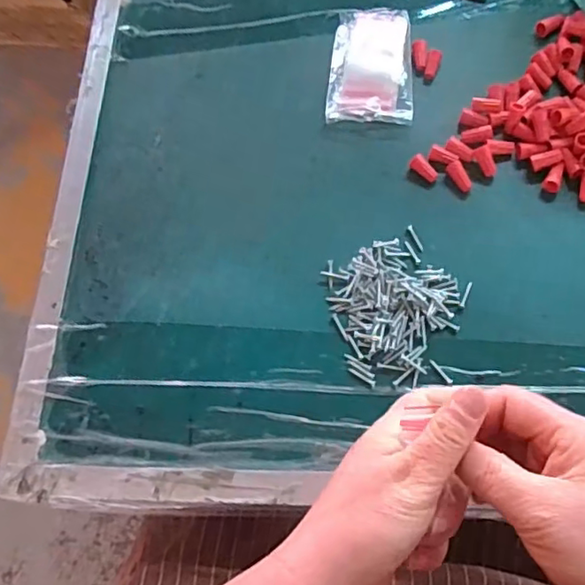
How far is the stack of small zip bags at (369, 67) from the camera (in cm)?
47.6
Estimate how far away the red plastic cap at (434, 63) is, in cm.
47.7
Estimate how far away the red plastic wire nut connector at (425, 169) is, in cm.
44.3
